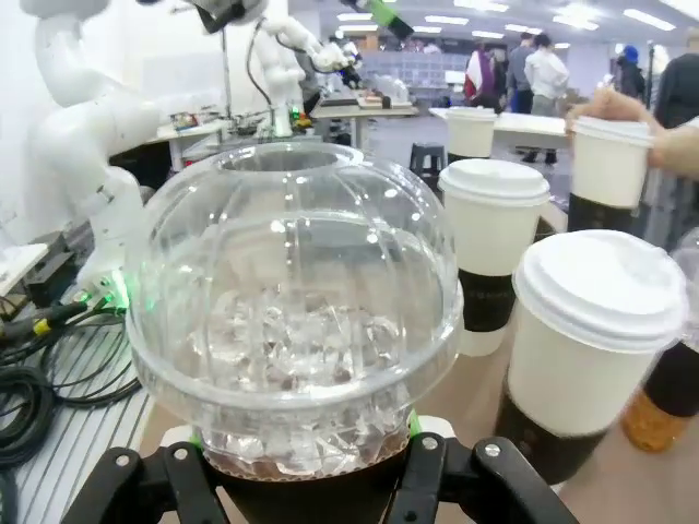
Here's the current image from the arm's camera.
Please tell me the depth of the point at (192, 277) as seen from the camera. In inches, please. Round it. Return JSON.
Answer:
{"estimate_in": 3}
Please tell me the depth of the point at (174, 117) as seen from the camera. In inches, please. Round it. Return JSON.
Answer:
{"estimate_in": 77}
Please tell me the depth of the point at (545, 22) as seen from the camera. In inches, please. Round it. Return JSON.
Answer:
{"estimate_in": 180}
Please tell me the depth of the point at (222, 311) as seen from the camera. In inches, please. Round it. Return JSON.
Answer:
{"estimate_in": 3}
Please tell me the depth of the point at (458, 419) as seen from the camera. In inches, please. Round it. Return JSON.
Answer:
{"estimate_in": 11}
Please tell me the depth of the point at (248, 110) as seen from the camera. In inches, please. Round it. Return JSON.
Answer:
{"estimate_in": 90}
